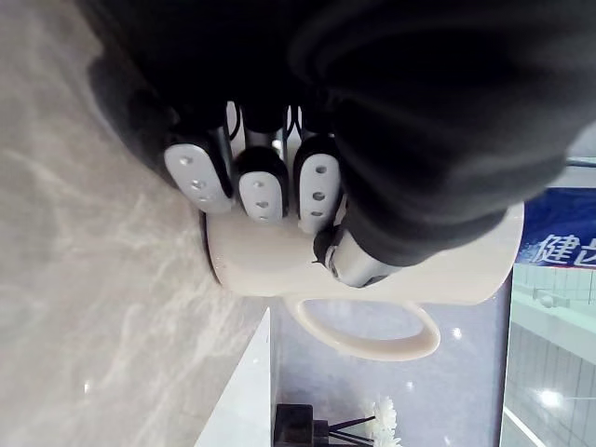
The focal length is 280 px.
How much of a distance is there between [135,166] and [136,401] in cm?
7.2

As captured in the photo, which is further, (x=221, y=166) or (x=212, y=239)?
(x=212, y=239)

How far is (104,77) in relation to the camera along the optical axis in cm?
7.8

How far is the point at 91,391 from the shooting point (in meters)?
0.067

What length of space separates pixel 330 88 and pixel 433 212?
0.113 feet

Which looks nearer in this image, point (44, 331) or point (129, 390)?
point (44, 331)

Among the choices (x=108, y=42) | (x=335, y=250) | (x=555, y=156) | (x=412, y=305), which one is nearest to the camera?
(x=555, y=156)

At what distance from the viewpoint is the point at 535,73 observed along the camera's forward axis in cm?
4.2

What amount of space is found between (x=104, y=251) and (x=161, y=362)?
0.051 meters

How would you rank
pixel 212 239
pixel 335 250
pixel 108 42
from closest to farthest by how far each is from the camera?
1. pixel 108 42
2. pixel 335 250
3. pixel 212 239

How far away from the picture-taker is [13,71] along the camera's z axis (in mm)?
49

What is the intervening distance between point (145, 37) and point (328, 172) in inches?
2.13

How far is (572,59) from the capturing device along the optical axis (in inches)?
1.52

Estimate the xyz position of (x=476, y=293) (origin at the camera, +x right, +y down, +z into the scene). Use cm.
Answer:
(8.6, 3.0, 14.1)

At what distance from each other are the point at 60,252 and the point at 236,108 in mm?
64

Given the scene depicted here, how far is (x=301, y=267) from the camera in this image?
137 millimetres

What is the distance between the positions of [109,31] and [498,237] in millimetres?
152

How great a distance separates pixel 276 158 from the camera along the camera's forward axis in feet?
0.307

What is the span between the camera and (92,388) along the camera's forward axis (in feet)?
0.220

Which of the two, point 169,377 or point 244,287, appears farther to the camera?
point 244,287

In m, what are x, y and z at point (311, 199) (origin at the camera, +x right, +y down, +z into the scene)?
(0.002, -0.011, 0.096)

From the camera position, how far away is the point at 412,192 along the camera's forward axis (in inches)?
2.28

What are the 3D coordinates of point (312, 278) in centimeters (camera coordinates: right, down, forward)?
(0.4, 2.3, 14.1)
